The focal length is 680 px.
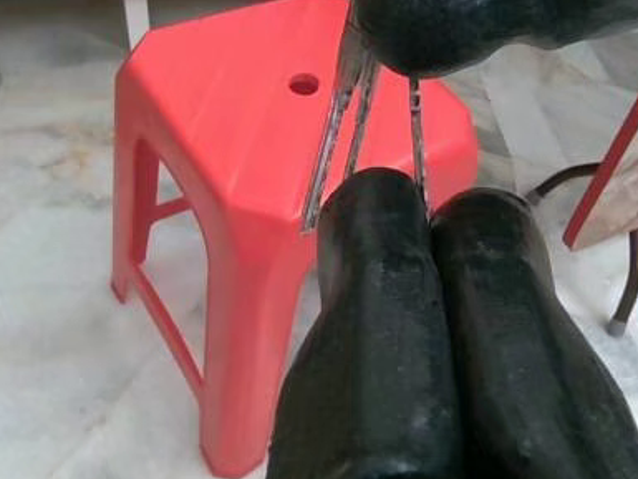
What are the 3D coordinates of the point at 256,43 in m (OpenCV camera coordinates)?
(-0.060, -0.183, 0.629)

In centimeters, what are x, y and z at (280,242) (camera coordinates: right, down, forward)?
(-3.0, 0.3, 52.9)

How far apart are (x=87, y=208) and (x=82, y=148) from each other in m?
0.11

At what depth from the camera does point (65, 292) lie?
91.0cm

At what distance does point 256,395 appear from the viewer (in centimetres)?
69.3

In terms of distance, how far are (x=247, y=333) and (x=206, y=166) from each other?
16.0 centimetres

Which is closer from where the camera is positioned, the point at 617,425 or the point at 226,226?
the point at 617,425

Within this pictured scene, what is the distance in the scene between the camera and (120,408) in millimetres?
842

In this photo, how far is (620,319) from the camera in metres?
0.98

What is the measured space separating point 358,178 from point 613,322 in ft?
3.31

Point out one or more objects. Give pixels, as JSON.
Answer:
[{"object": "ring", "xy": [368, 68]}]

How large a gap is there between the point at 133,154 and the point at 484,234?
0.63m

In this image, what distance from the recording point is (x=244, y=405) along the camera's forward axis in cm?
70.2

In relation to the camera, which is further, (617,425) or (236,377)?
(236,377)

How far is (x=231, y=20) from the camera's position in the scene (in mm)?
643

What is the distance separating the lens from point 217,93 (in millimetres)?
585

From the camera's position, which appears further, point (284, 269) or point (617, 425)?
point (284, 269)

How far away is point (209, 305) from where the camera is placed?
0.63 meters
